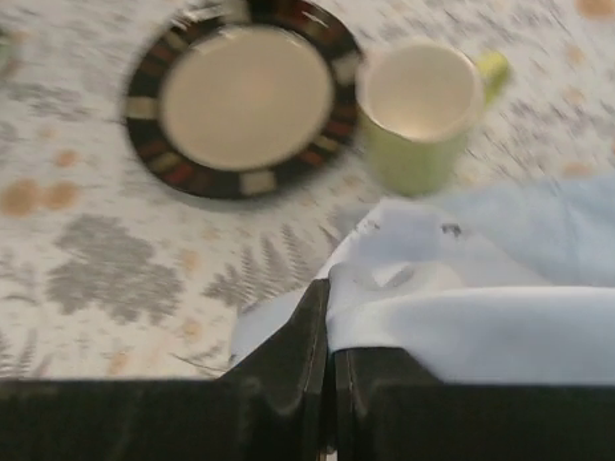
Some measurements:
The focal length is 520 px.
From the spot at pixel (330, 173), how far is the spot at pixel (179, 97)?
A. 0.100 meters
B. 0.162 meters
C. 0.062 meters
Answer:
B.
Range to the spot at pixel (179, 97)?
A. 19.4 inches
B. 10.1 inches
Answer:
A.
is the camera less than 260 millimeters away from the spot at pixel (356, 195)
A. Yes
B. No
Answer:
B.
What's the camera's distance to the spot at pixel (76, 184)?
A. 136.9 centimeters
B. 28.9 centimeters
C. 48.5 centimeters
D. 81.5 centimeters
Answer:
C.
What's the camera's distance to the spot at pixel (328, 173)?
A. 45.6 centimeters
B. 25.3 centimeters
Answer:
A.
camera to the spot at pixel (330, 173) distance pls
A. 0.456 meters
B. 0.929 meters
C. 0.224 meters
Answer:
A.
